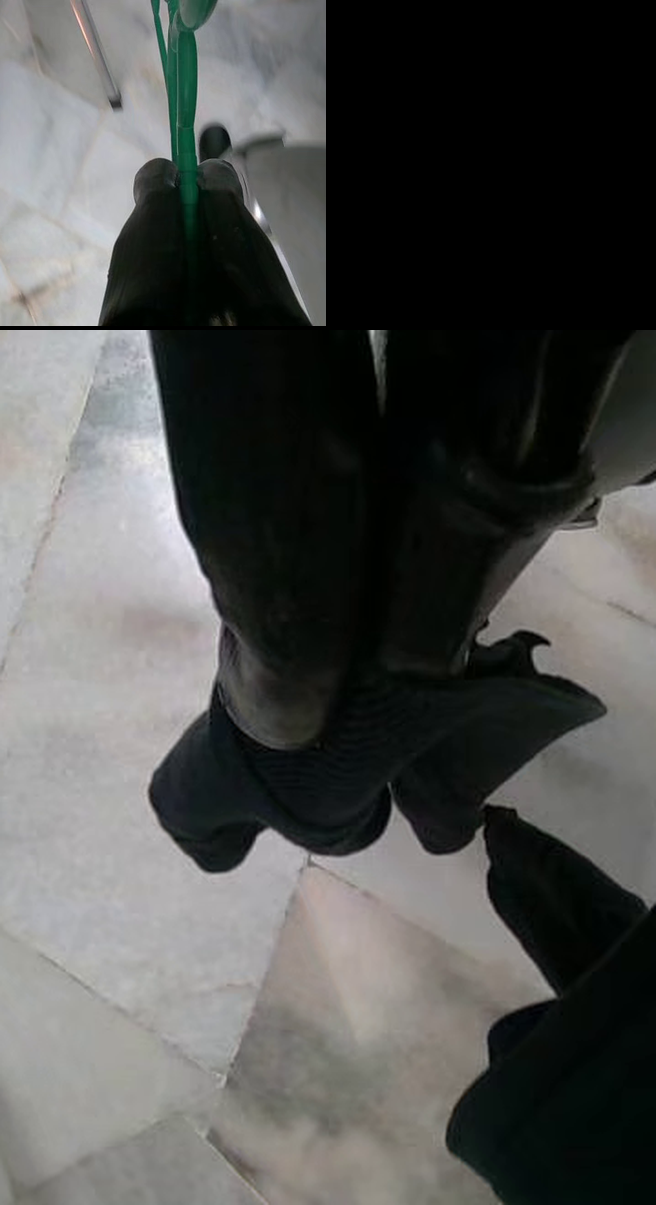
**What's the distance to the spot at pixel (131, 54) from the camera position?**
58 centimeters

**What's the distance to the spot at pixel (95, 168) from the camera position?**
62 centimeters

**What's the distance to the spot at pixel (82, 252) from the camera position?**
64 centimeters

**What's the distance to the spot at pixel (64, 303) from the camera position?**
66 centimeters

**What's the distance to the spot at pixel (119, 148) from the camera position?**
61 centimeters

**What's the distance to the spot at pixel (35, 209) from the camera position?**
64 centimeters

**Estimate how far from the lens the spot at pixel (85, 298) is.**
66 centimeters

